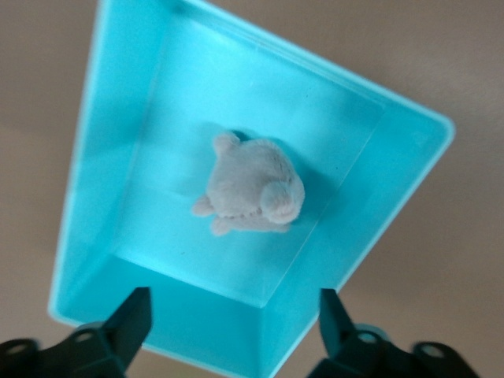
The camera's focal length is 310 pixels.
Operator: the grey plush toy, width
a: 0.057 m
b: 0.090 m
Robot: b
Operator: the depth at the grey plush toy?
a: 0.193 m
b: 0.137 m
c: 0.271 m
d: 0.381 m
Robot: c
Operator: Camera-to-blue container range?
a: 0.120 m
b: 0.265 m
c: 0.025 m
d: 0.055 m
Robot: b
